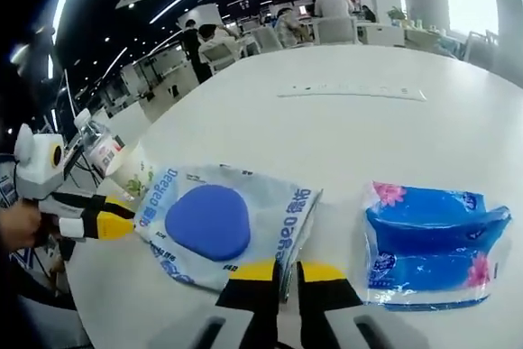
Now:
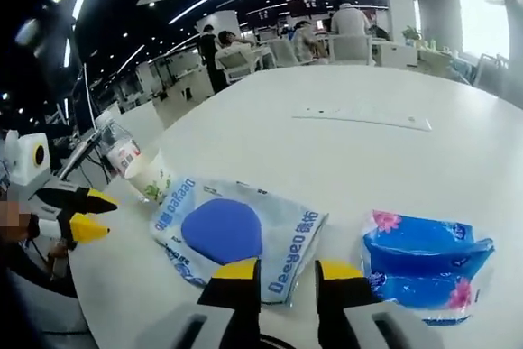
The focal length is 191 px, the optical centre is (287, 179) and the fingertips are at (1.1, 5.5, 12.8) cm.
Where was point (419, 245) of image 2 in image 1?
[428, 218]
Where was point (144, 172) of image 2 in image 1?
[124, 166]
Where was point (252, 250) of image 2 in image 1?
[239, 238]
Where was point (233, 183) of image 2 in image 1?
[216, 167]
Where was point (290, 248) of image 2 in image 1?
[281, 232]
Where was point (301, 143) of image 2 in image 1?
[288, 121]
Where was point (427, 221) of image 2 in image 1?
[434, 191]
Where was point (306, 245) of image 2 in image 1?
[298, 228]
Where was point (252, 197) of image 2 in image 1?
[236, 180]
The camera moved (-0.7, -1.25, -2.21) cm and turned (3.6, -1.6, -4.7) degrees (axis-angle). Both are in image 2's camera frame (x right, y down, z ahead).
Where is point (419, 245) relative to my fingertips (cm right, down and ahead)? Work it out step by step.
Same point in image 1: (428, 218)
Lens distortion: too large to triangulate
Estimated depth ~ 14.3 cm
Right of the camera ~ 12.7 cm
Down from the camera ~ 6.4 cm
From the fingertips = (right, down, depth) - fingertips = (12.7, 6.4, 14.3) - (1.1, 5.5, 12.8) = (11.6, 0.9, 1.5) cm
If I closed now, would that point be between the fingertips? no
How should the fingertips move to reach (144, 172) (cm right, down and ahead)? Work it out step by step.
Same point in image 1: (124, 166)
Lens distortion: too large to triangulate
Estimated depth ~ 20.3 cm
Right of the camera ~ -19.1 cm
Down from the camera ~ -0.9 cm
From the fingertips = (right, down, depth) - fingertips = (-19.1, -0.9, 20.3) - (1.1, 5.5, 12.8) = (-20.2, -6.4, 7.5) cm
If I closed now, would that point be between the fingertips? no
